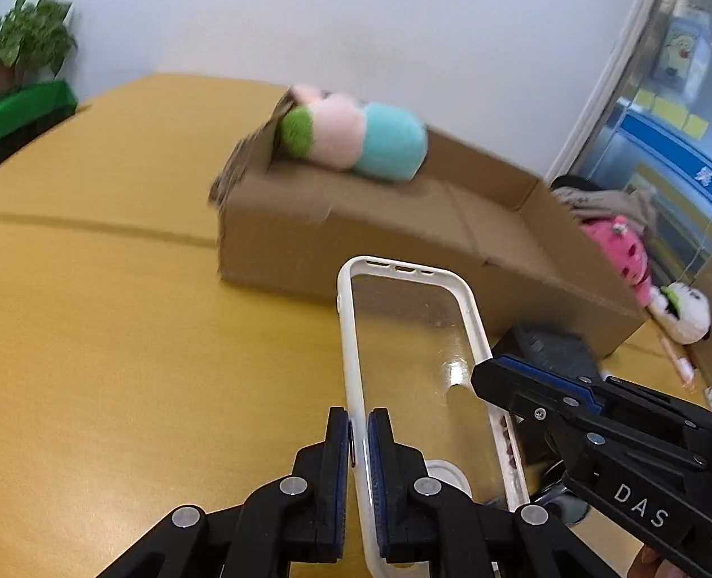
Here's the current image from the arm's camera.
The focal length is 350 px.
Pick the nearer of the spot at column 211, row 273 and the yellow wooden table seen at column 78, row 305.
yellow wooden table seen at column 78, row 305

Pick the nearer of the spot at column 605, row 124 and the spot at column 484, row 230.
spot at column 484, row 230

Pick the nearer of the spot at column 103, row 315 and the spot at column 273, row 166.
spot at column 103, row 315

Camera distance of the spot at column 255, row 391, in cm? Number only.
18.7

Work out how far the spot at column 130, row 328 is from the camera's viewpoint. [cm] Number only.
18.6

